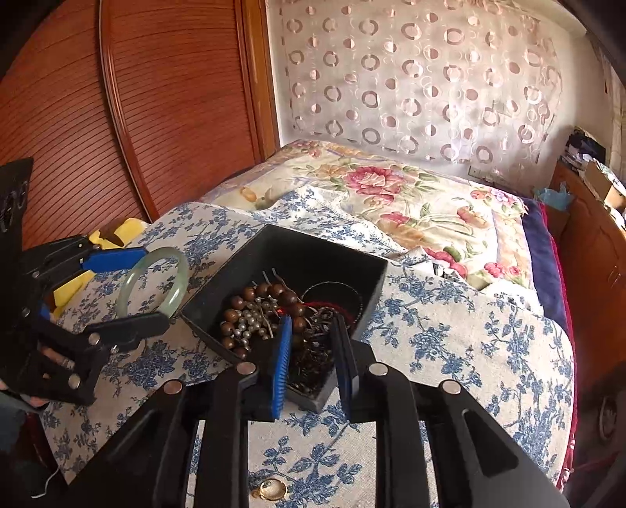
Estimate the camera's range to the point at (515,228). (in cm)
73.8 centimetres
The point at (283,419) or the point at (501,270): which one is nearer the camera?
the point at (283,419)
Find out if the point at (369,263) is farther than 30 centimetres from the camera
no
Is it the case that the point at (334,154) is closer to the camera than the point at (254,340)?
no
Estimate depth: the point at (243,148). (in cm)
113.8 centimetres
